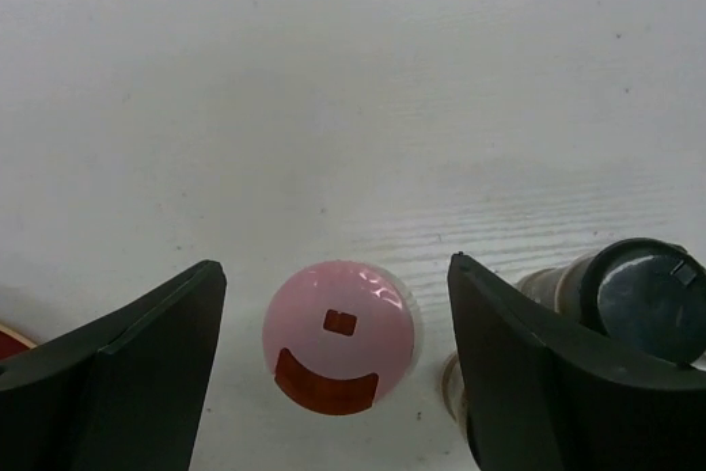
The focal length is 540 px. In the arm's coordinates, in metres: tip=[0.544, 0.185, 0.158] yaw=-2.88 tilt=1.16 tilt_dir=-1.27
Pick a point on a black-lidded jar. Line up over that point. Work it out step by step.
Black-lidded jar: at (641, 292)
Where the gripper would land: (341, 279)
Error right in the image ≈ 0.091 m
Error up in the image ≈ -0.006 m
Image right, in the arm's axes = (cos(yaw), sin(yaw)) = (cos(-2.88), sin(-2.88)) = (-0.966, -0.259)
Image up, in the arm's axes = (-sin(yaw), cos(yaw)) = (0.259, -0.966)
Move = error right * image right + error up * image up = 0.091 * (-0.966, -0.259) + (-0.006) * (0.259, -0.966) = (-0.089, -0.018) m
New position = tip + move = (0.544, 0.185) + (-0.089, -0.018) = (0.455, 0.167) m
Distance to move = sqrt((-0.089)^2 + (-0.018)^2) = 0.091 m
Already lined up (within 0.02 m)? 0.091 >= 0.02, so no
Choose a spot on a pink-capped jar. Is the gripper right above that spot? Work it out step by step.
Pink-capped jar: at (342, 329)
Where the gripper would land: (341, 279)
Error right in the image ≈ 0.000 m
Error up in the image ≈ -0.015 m
Image right, in the arm's axes = (cos(yaw), sin(yaw)) = (cos(-2.88), sin(-2.88)) = (-0.966, -0.259)
Image up, in the arm's axes = (-sin(yaw), cos(yaw)) = (0.259, -0.966)
Move = error right * image right + error up * image up = 0.000 * (-0.966, -0.259) + (-0.015) * (0.259, -0.966) = (-0.004, 0.014) m
New position = tip + move = (0.544, 0.185) + (-0.004, 0.014) = (0.540, 0.199) m
Distance to move = sqrt((-0.004)^2 + 0.014^2) = 0.015 m
Lined up (within 0.02 m)? 0.015 < 0.02, so yes
